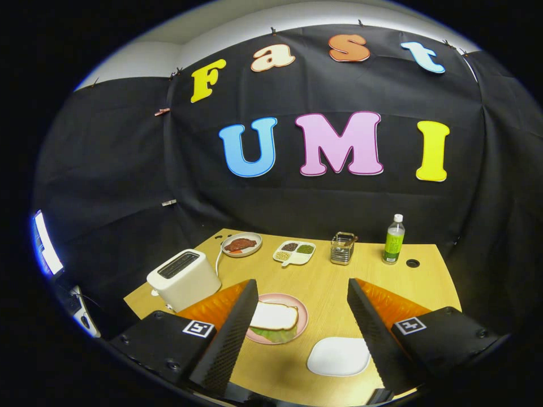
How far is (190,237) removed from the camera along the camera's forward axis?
1.225 m

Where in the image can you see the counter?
[328, 288]

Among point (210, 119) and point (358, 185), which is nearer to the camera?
point (358, 185)

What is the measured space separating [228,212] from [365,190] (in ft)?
2.523

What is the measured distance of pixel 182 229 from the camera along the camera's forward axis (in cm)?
119.9

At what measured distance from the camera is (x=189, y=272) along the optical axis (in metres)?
0.466

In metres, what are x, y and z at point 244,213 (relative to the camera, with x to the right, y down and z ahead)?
(-0.156, 0.062, 1.037)

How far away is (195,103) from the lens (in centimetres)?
90.8

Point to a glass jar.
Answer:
(343, 249)

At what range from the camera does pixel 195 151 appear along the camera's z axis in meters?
1.025

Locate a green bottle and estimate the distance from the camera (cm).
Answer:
(393,239), 50.0 cm

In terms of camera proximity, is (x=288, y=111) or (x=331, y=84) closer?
(x=331, y=84)

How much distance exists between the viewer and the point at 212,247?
917 millimetres

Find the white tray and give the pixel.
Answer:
(338, 357)

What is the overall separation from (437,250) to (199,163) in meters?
1.321

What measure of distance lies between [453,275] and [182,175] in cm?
175.4

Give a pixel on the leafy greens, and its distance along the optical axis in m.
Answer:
(276, 335), 0.351 m

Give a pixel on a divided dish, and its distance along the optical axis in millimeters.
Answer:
[294,252], 738 millimeters

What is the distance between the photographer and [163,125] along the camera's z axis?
1042 millimetres

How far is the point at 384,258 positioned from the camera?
547 millimetres

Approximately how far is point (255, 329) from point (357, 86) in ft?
3.327

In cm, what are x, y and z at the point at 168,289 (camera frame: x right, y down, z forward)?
(-29.3, 25.7, 39.6)

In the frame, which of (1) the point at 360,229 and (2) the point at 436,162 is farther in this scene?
(1) the point at 360,229
